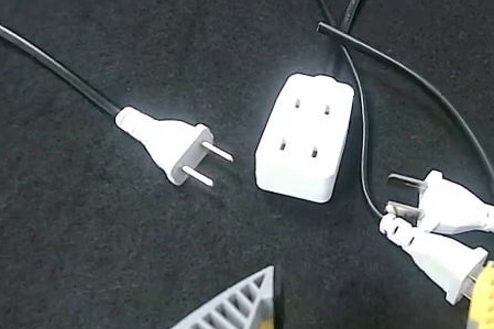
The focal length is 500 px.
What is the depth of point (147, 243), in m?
0.187
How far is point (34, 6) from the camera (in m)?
0.234
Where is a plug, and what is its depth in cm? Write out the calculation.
Position in the image: (177, 145)
Edge pixels: (153, 160), (190, 125)
Size in pixels = sqrt((190 - 153)**2 + (160 - 125)**2) = 51 px
True size ~ 1.9 cm
Distance from the camera = focal length * true size / size in pixels = 500 * 1.9 / 51 = 18.6 cm
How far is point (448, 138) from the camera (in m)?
0.211
